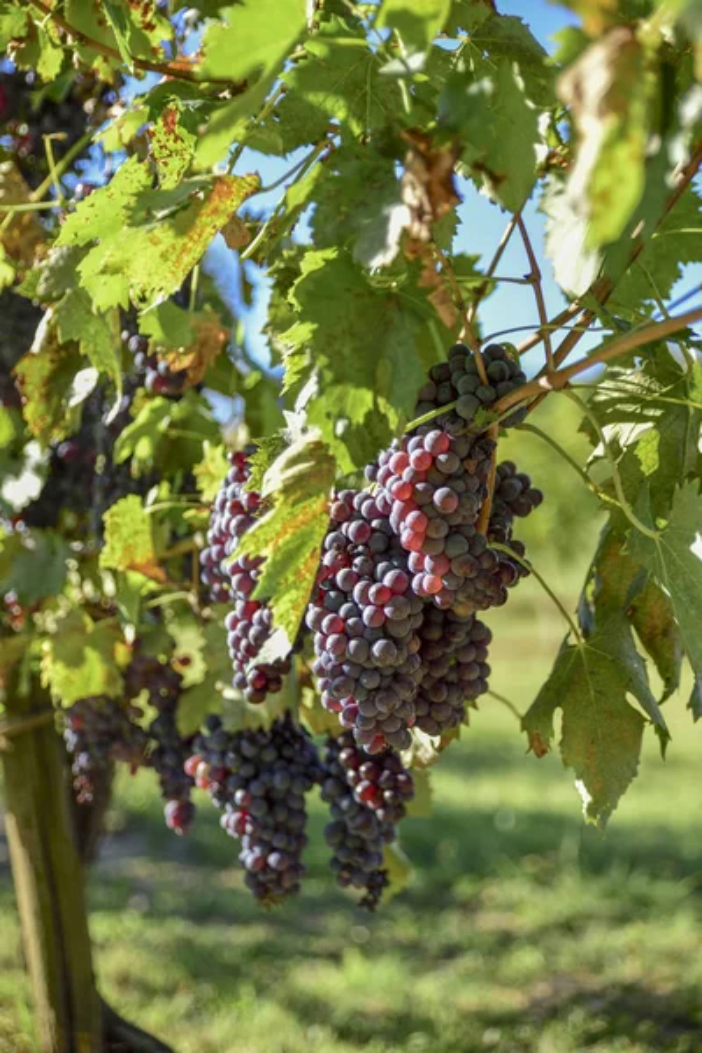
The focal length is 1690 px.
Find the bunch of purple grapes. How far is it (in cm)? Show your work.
Location: (422, 565)
Edges: (369, 752), (488, 348)
Apparent size = sqrt((488 - 369)^2 + (752 - 348)^2) = 421 px
Physical size ≈ 22.6 cm
Depth = focal length * physical size / apparent size = 1690 * 22.6 / 421 = 90.7 cm
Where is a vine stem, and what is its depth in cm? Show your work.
Location: (536, 288)
Edges: (520, 213), (551, 367)
Apparent size = sqrt((551 - 520)^2 + (367 - 213)^2) = 157 px
Physical size ≈ 8.3 cm
Depth = focal length * physical size / apparent size = 1690 * 8.3 / 157 = 89.3 cm
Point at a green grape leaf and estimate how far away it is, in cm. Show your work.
Location: (355, 353)
Edges: (341, 251), (371, 458)
Apparent size = sqrt((371 - 341)^2 + (458 - 251)^2) = 209 px
Physical size ≈ 10.1 cm
Depth = focal length * physical size / apparent size = 1690 * 10.1 / 209 = 81.7 cm
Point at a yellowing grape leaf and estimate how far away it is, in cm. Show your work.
Location: (292, 530)
Edges: (288, 644), (308, 434)
Apparent size = sqrt((308 - 288)^2 + (644 - 434)^2) = 211 px
Physical size ≈ 11.0 cm
Depth = focal length * physical size / apparent size = 1690 * 11.0 / 211 = 88.1 cm
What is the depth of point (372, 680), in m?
0.907
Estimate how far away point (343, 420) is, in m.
0.808
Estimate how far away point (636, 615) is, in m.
1.044
